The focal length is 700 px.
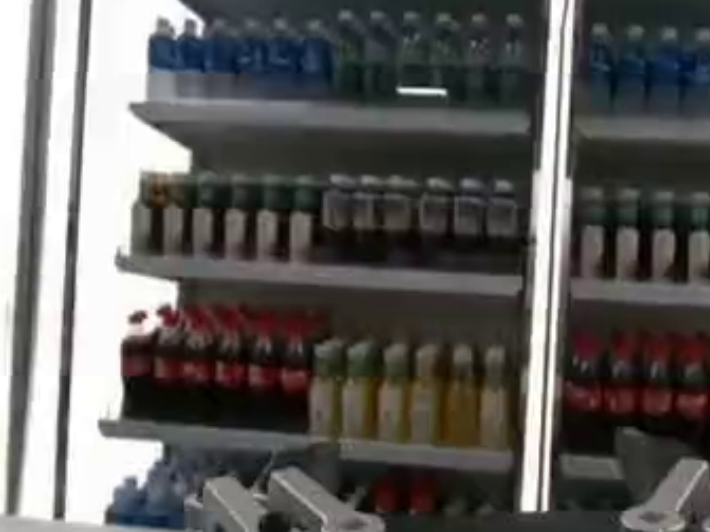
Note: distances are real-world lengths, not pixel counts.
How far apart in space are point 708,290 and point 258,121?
1.01 meters

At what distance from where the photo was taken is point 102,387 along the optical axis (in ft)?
7.48

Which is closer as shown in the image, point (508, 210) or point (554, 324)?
point (554, 324)

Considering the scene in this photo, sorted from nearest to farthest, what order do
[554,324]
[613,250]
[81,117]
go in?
[554,324] < [613,250] < [81,117]

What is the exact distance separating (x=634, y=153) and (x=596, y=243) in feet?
0.78

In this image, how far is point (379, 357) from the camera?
1.51 meters

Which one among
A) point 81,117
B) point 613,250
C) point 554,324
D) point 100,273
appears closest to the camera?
point 554,324

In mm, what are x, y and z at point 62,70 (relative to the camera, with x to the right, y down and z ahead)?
(-897, -605, 2379)

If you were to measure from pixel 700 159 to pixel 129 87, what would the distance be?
1710mm

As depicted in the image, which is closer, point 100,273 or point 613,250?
point 613,250

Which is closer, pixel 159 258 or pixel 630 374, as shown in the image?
pixel 630 374

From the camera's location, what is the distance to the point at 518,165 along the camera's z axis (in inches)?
66.38

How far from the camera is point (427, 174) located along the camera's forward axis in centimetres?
176.8

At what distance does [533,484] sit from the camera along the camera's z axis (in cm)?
124.9

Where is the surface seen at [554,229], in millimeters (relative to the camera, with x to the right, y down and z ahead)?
(367, -68, 1250)

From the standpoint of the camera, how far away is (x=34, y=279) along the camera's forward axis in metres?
2.36

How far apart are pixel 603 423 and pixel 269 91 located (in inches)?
40.58

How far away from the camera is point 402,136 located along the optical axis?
1576mm

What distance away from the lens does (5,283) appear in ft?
7.95

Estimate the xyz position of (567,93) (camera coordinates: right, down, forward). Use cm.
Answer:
(39.6, -32.0, 127.4)

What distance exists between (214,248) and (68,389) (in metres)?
0.41

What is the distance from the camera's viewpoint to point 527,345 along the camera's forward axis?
1.26 meters

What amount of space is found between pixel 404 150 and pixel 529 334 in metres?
0.64
